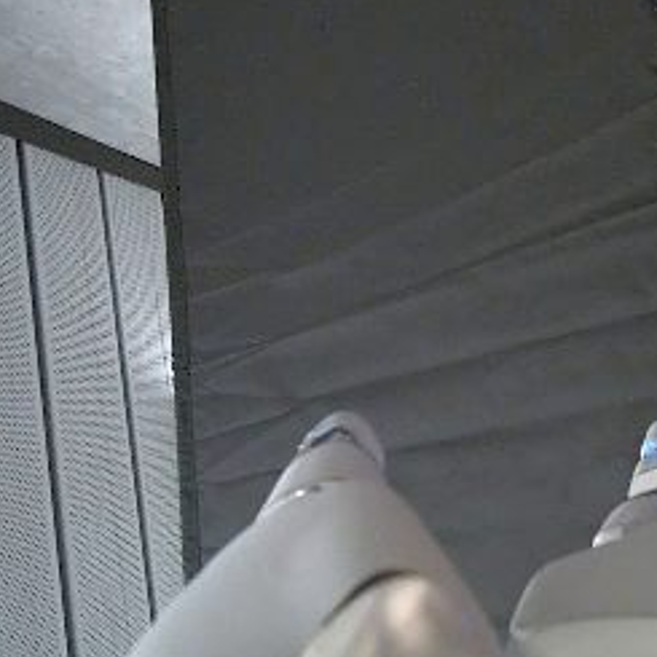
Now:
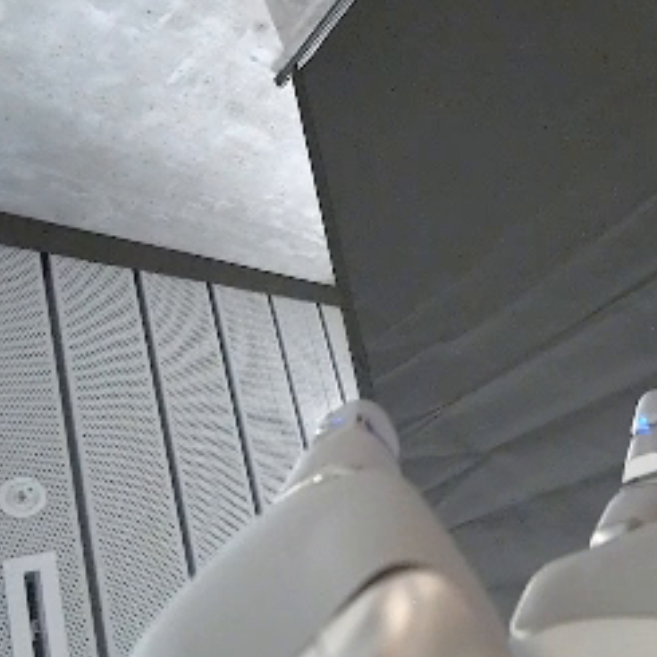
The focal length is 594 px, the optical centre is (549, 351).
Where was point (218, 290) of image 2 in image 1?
[31, 153]
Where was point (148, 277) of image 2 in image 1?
out of view
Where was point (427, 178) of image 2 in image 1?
[286, 84]
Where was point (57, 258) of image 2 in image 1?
out of view
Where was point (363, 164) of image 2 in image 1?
[214, 49]
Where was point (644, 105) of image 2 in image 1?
[527, 69]
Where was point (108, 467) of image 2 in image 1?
out of view
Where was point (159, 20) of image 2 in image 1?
out of view
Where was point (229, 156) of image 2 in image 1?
out of view
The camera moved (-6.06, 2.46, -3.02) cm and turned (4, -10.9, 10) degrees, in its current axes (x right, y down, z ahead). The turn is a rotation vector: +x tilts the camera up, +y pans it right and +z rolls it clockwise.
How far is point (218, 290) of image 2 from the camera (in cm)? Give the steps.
Match in image 1: (31, 153)
Lens distortion: small, but non-square pixels can throw off triangulation
Depth by eye ≈ 170.4 cm
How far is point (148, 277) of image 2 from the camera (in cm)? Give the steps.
Match in image 1: out of view, so can't triangulate
Depth by eye ≈ 154.6 cm
